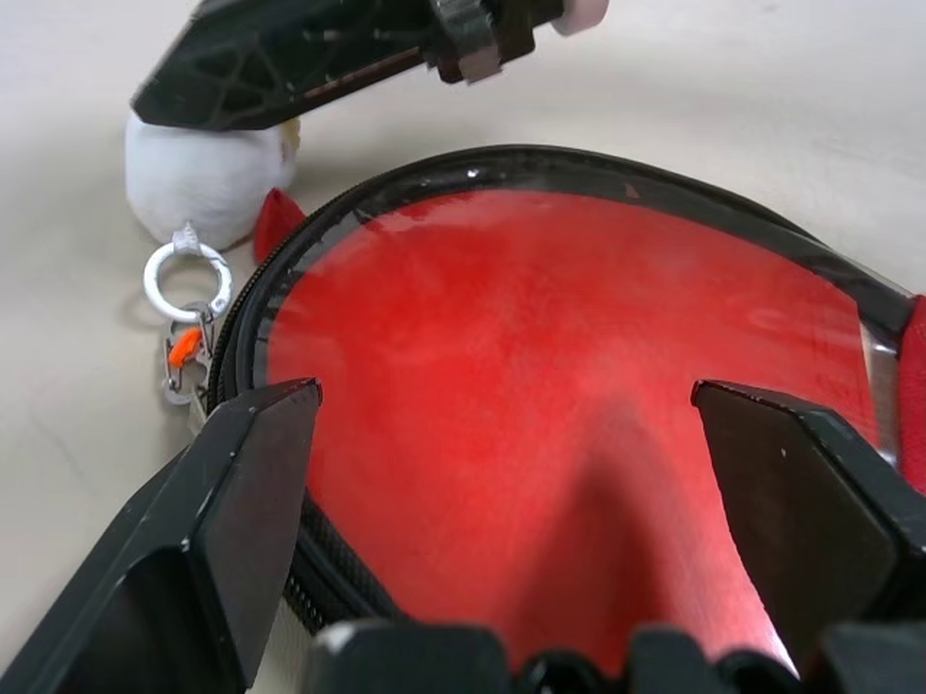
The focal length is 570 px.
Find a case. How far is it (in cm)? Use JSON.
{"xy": [579, 391], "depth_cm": 13.2}
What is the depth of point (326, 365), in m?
0.125
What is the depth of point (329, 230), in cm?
14.6
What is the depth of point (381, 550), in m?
0.103
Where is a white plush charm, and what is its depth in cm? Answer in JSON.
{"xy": [201, 181], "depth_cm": 15.3}
